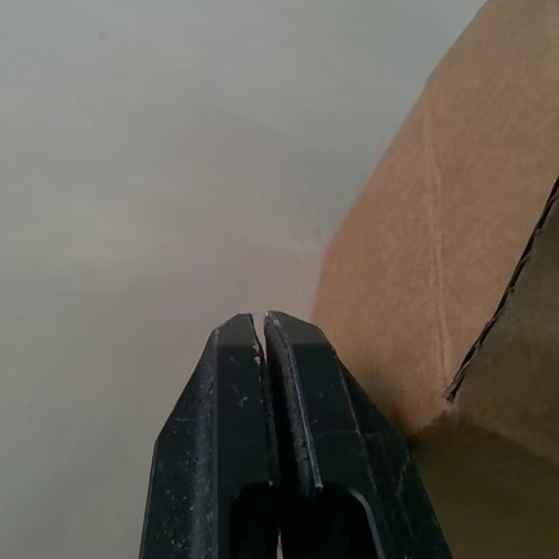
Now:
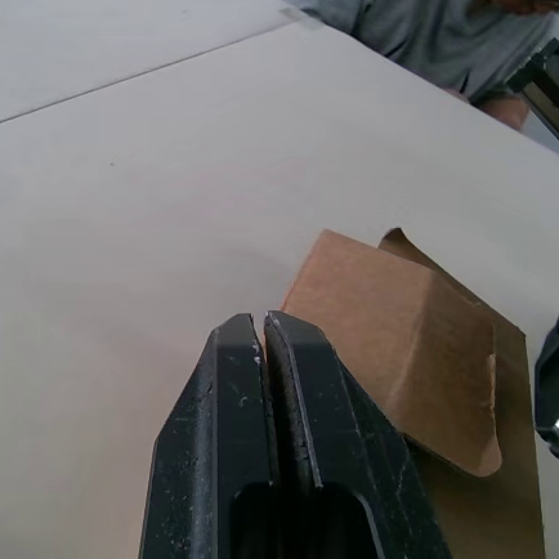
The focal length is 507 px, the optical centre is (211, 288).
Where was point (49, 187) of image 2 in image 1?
[32, 72]
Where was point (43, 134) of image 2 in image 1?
[2, 5]
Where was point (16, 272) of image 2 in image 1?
[26, 183]
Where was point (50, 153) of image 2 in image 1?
[20, 30]
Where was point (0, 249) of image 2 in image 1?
out of view
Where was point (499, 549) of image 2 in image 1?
on the gripper
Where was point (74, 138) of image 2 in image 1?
[42, 9]
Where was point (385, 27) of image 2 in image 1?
out of view
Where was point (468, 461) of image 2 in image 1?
on the gripper
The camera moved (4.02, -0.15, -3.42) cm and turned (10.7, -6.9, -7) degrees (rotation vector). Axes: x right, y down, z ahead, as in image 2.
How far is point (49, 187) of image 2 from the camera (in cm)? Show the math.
In image 1: (32, 72)
Lens distortion: small
Without the rotation = (32, 72) rotated by (-10.7, 6.9, 7) degrees = (126, 167)
Shift in x = 126 - 49 = 77 px
Pixels from centre = 126 - 211 = -85 px
Depth = (focal length * move right - pixels from centre * move ahead) / shift = (507 * 4.02 - (-85) * (-3.42)) / 77 = (2038.14 - 290.7) / 77 = 1747.44 / 77 = 22.7 cm
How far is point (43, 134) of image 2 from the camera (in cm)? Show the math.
In image 1: (2, 5)
Lens distortion: small
Without the rotation = (2, 5) rotated by (-10.7, 6.9, 7) degrees = (110, 109)
Shift in x = 110 - 43 = 67 px
Pixels from centre = 110 - 211 = -101 px
Depth = (focal length * move right - pixels from centre * move ahead) / shift = (507 * 4.02 - (-101) * (-3.42)) / 67 = (2038.14 - 345.42) / 67 = 1692.72 / 67 = 25.3 cm
